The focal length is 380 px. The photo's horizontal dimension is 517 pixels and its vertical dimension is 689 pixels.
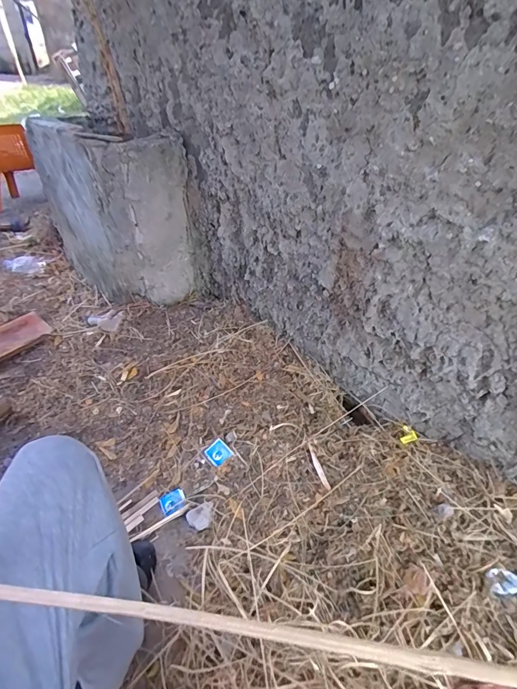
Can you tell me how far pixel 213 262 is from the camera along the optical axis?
4.588 feet

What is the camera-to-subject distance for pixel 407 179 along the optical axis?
0.76 meters

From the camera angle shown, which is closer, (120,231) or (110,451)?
(110,451)

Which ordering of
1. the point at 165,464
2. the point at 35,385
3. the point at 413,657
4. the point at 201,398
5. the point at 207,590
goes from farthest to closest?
the point at 35,385 → the point at 201,398 → the point at 165,464 → the point at 207,590 → the point at 413,657

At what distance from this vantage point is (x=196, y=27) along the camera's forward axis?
100.5 centimetres

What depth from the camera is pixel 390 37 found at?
680 millimetres

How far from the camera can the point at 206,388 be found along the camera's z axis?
3.788ft

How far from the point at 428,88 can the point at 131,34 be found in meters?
1.01

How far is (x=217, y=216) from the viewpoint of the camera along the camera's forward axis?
1.25 m

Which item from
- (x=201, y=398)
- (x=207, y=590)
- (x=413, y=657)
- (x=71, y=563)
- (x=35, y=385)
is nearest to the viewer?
(x=413, y=657)

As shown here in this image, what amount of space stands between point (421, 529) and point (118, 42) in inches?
65.97

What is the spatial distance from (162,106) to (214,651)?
1448 millimetres

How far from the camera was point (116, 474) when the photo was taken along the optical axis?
101.1 cm

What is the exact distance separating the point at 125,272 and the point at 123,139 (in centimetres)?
43.7

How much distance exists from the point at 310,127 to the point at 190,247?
66.3cm

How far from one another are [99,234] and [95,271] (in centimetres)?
29.8

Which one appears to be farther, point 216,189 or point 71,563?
point 216,189

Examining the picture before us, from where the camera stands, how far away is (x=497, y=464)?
0.91 meters

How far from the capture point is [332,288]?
1042 mm

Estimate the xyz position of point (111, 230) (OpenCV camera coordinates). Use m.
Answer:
(-0.492, -0.382, 1.289)

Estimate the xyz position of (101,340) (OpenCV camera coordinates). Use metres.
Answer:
(-0.553, -0.013, 1.350)

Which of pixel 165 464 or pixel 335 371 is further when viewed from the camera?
pixel 335 371

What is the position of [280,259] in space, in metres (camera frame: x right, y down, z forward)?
(0.065, -0.253, 1.139)
